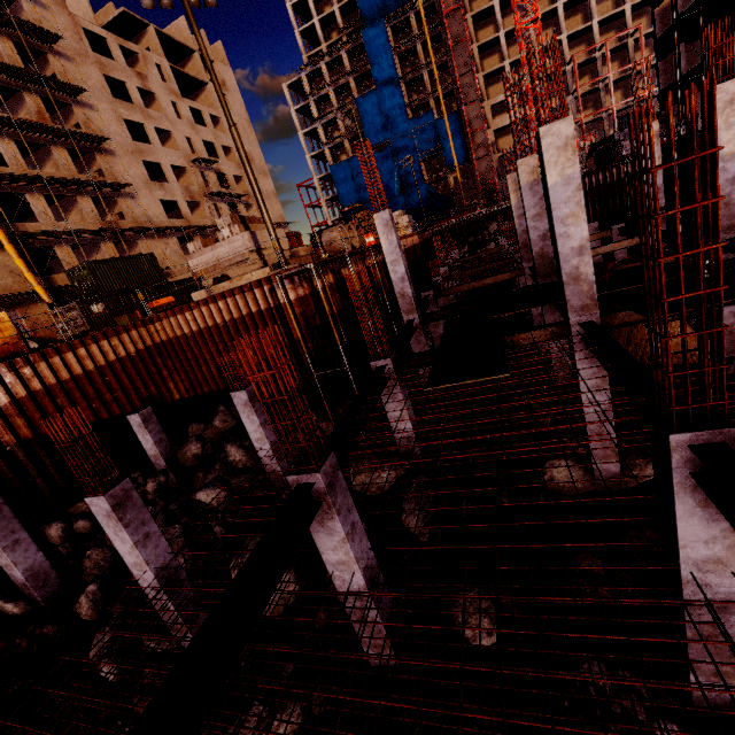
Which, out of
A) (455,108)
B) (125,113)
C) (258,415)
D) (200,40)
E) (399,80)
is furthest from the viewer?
(455,108)

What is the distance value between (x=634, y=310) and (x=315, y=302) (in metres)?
11.9

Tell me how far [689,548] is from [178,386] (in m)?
19.5

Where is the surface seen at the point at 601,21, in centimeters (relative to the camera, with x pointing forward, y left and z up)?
(5316, -3380, 5008)

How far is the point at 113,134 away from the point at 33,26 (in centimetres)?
817

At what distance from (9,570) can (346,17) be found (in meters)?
89.6

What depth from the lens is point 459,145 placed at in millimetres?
60906

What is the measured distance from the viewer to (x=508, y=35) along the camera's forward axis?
5719 centimetres

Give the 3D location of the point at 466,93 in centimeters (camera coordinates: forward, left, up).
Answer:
(5725, -1548, 4267)

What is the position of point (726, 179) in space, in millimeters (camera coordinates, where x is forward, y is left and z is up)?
(10562, -10315, 5397)

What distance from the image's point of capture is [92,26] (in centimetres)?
3638

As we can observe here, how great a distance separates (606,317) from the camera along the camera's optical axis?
8484mm

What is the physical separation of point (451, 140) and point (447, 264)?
140ft

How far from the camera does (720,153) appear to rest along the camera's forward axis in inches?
409

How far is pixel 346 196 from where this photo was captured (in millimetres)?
68812

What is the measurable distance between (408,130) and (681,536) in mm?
71496

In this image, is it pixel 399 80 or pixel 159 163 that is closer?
pixel 159 163

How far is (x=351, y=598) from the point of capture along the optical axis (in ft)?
21.2

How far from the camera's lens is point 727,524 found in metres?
4.18

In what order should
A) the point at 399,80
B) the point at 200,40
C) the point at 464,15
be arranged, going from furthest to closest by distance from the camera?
the point at 399,80 > the point at 464,15 > the point at 200,40

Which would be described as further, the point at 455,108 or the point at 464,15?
the point at 455,108

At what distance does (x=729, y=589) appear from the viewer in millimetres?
4473

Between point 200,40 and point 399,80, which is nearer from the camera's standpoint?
point 200,40
